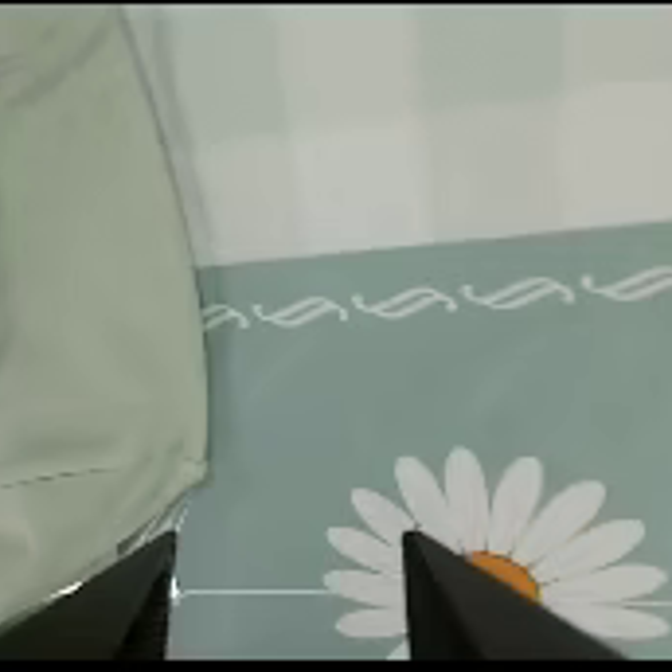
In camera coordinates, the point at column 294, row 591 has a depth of 363 millimetres.
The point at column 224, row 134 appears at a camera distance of 298 millimetres.
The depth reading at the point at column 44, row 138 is 313 millimetres.
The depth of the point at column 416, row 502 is 335 millimetres.
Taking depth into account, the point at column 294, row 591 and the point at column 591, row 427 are 139 millimetres apart.
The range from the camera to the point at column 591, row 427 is 307 millimetres.
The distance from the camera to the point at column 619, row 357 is 296 millimetres.
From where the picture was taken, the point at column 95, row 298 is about 333 millimetres away.
